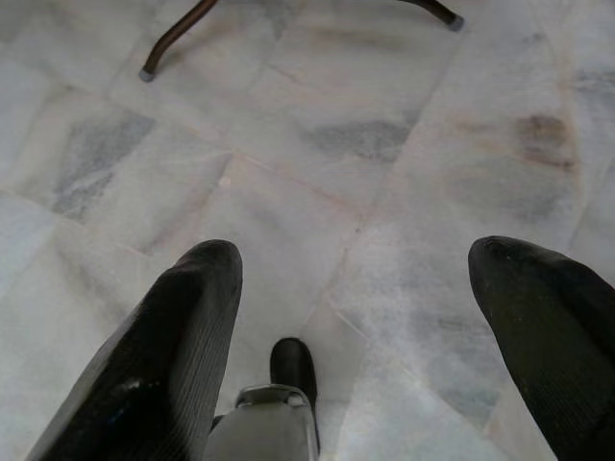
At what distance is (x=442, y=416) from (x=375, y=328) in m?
0.17

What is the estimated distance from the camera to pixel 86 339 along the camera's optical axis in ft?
2.29

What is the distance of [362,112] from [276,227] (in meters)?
0.28

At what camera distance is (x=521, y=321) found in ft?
0.26

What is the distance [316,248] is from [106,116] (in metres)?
0.53

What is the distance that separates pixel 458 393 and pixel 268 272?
0.37 metres

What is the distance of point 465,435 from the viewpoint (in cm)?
60.4

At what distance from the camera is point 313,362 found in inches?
25.40

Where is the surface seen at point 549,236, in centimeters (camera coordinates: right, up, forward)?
(41.3, -1.3, 66.2)

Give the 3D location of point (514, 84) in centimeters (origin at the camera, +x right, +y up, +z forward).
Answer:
(39.1, 27.6, 73.0)

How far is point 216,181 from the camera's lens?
0.74 meters

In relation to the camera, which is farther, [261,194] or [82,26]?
[82,26]

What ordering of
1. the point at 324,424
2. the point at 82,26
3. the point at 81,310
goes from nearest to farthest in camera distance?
the point at 324,424, the point at 81,310, the point at 82,26

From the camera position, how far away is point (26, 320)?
719 mm

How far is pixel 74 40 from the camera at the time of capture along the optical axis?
87.1cm

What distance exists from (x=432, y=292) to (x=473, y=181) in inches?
8.45

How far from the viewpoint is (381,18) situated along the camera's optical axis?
0.81 m

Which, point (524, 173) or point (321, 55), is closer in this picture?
point (524, 173)

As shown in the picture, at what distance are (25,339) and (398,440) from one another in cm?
68.4

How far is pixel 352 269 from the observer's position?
67.5cm

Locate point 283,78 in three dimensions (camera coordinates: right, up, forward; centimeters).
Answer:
(-5.0, 30.7, 78.5)

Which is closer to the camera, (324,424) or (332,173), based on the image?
(324,424)

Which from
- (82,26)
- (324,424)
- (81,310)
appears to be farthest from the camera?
(82,26)
